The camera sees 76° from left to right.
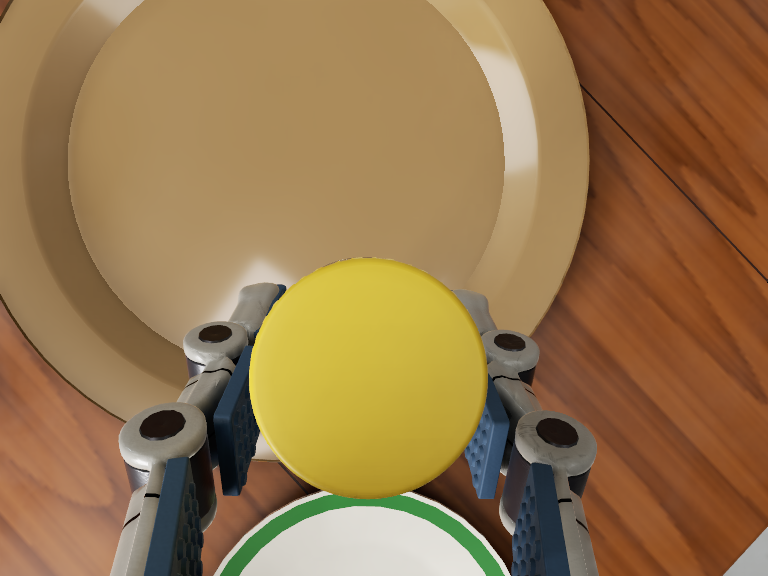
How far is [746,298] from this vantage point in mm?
314

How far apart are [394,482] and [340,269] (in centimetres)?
2.9

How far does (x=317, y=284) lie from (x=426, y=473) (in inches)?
1.13

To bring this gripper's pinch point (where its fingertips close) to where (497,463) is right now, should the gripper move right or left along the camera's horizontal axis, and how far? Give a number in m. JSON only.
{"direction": "right", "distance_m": 0.029}

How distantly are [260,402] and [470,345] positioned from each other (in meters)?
0.03

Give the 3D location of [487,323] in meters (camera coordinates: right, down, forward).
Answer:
(0.028, 0.010, 0.133)

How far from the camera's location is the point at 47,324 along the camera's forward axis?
0.889 feet

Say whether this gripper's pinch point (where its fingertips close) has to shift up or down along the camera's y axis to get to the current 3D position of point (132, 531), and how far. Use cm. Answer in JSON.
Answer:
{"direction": "down", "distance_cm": 2.1}

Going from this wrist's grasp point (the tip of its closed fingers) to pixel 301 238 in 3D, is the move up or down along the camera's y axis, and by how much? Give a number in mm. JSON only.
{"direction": "up", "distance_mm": 47}

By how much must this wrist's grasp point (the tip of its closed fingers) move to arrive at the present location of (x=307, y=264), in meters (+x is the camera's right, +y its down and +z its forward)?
(-0.040, -0.031, 0.157)

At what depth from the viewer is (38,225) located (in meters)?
0.28

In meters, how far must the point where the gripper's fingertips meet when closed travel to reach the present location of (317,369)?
0.07

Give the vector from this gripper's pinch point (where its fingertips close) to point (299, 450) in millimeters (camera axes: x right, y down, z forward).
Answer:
(-5, 4, -75)

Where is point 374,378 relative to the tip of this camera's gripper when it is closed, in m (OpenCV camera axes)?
(0.005, -0.005, -0.074)

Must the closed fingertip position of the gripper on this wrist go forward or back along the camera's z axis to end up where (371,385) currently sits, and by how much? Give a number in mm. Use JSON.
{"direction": "back", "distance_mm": 74}

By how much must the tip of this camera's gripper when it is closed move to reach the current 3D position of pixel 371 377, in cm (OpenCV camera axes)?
(0.4, -0.5, -7.4)

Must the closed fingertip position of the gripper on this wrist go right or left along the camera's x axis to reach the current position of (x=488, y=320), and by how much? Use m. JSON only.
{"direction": "right", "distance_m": 0.035}

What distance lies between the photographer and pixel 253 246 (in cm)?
29.5

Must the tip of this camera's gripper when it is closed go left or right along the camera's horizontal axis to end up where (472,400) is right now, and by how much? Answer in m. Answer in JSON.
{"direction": "right", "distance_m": 0.018}

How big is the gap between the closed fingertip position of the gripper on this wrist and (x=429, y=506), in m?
0.18
